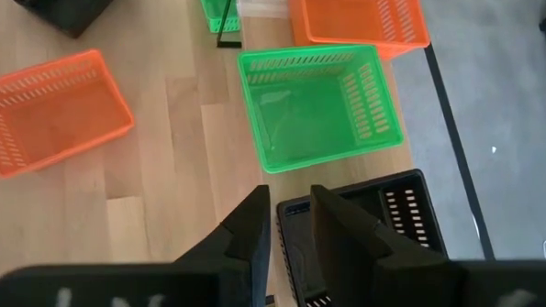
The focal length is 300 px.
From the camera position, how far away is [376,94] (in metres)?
0.338

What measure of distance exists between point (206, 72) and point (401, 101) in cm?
122.3

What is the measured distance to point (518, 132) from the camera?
163.0cm

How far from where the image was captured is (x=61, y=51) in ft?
1.333

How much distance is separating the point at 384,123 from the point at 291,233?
0.521 feet

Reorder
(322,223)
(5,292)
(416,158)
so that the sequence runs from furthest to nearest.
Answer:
(416,158), (322,223), (5,292)

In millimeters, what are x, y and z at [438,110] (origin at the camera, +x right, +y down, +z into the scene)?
(823, -215, 1500)

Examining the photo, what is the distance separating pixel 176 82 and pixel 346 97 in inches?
9.91

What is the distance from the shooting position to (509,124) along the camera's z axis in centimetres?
162.2

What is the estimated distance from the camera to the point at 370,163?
360 mm

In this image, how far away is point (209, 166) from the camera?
441 mm

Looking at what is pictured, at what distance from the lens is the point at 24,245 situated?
0.352m

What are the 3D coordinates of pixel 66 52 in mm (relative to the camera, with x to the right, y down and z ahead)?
(-291, -142, 408)

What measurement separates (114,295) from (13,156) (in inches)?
16.98

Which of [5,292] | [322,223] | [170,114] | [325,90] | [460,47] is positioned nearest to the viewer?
[5,292]

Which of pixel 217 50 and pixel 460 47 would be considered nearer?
pixel 217 50

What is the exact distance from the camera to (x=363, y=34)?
0.389 meters

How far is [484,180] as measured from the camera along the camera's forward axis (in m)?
1.499

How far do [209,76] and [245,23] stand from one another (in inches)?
5.78

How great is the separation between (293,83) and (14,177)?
0.367m

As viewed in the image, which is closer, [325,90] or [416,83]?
[325,90]

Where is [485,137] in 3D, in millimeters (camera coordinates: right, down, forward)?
(1099, -85, 1557)

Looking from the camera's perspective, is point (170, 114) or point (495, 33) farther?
point (495, 33)
